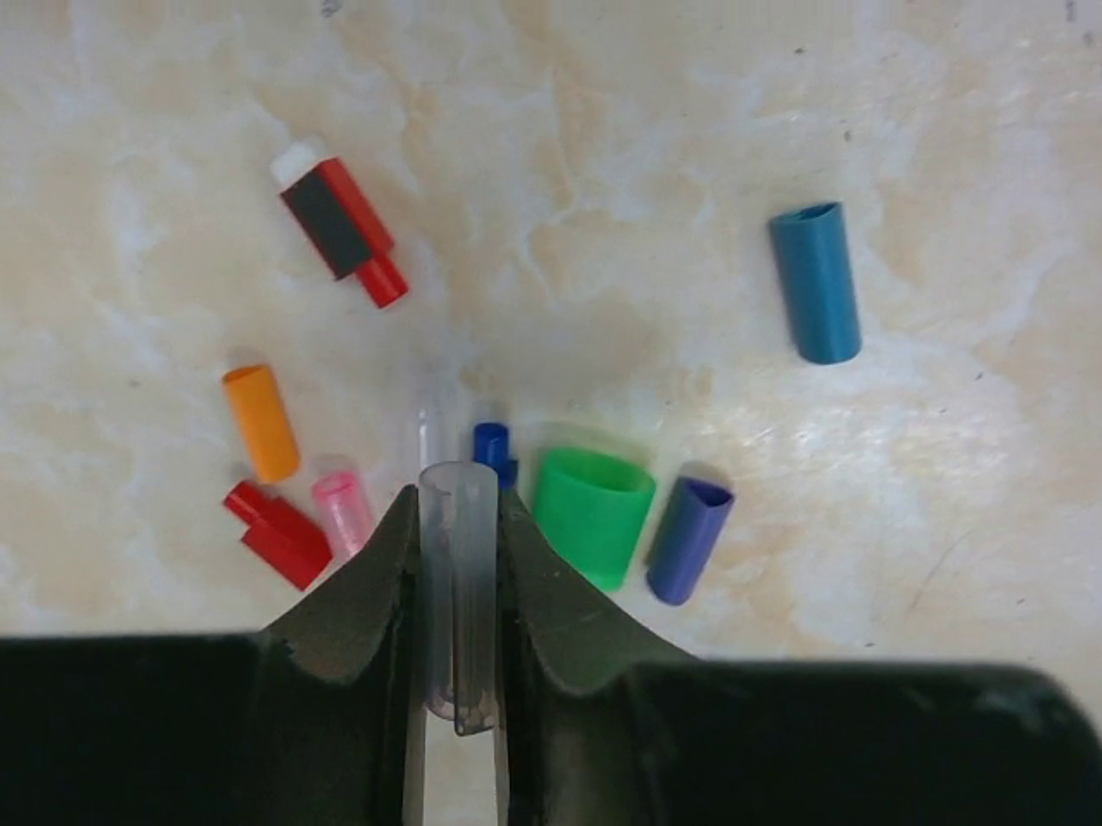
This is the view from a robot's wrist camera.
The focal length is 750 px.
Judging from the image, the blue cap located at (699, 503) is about 3.1 centimeters long.
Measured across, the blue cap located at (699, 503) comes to 1.3 centimeters.
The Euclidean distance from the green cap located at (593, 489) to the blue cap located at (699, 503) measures 2.4 centimeters.
